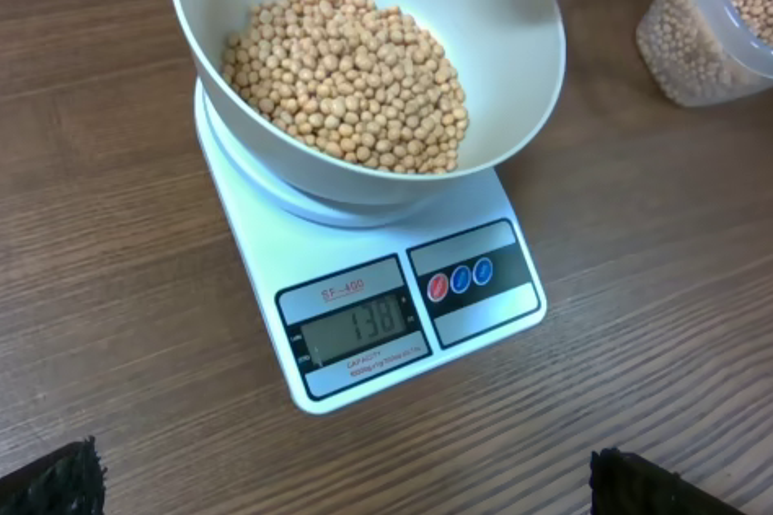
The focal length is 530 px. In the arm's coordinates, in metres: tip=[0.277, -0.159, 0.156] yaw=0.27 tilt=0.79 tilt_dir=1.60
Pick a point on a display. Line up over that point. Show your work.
Display: pixel (361, 326)
Where the gripper would land: (274, 462)
Gap right in the picture ≈ 0.038 m
Gap up in the picture ≈ 0.064 m
Picture right, in the arm's axes = (cos(yaw), sin(yaw)) = (cos(0.27), sin(0.27)) = (0.964, 0.267)
Picture up, in the arm's axes = (-sin(yaw), cos(yaw)) = (-0.267, 0.964)
Move = gap right × picture right + gap up × picture up = 0.038 × (0.964, 0.267) + 0.064 × (-0.267, 0.964) = (0.020, 0.072) m
Goal = tip + move = (0.277, -0.159) + (0.020, 0.072) = (0.297, -0.087) m
Distance to move = √(0.020² + 0.072²) = 0.075 m
Lined up before the move (within 0.02 m)? 0.075 ≥ 0.02, so no
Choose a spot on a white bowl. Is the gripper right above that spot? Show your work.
White bowl: pixel (498, 31)
Where the gripper would land: (274, 462)
Gap right in the picture ≈ 0.092 m
Gap up in the picture ≈ 0.206 m
Picture right, in the arm's axes = (cos(yaw), sin(yaw)) = (cos(0.27), sin(0.27)) = (0.964, 0.267)
Picture up, in the arm's axes = (-sin(yaw), cos(yaw)) = (-0.267, 0.964)
Move = gap right × picture right + gap up × picture up = 0.092 × (0.964, 0.267) + 0.206 × (-0.267, 0.964) = (0.034, 0.223) m
Goal = tip + move = (0.277, -0.159) + (0.034, 0.223) = (0.311, 0.064) m
Distance to move = √(0.034² + 0.223²) = 0.226 m
Lined up (within 0.02 m)? 0.226 ≥ 0.02, so no
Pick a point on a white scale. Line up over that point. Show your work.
White scale: pixel (397, 286)
Where the gripper would land: (274, 462)
Gap right in the picture ≈ 0.055 m
Gap up in the picture ≈ 0.086 m
Picture right, in the arm's axes = (cos(yaw), sin(yaw)) = (cos(0.27), sin(0.27)) = (0.964, 0.267)
Picture up, in the arm's axes = (-sin(yaw), cos(yaw)) = (-0.267, 0.964)
Move = gap right × picture right + gap up × picture up = 0.055 × (0.964, 0.267) + 0.086 × (-0.267, 0.964) = (0.030, 0.098) m
Goal = tip + move = (0.277, -0.159) + (0.030, 0.098) = (0.307, -0.061) m
Distance to move = √(0.030² + 0.098²) = 0.102 m
Lined up before the move (within 0.02 m)? 0.102 ≥ 0.02, so no
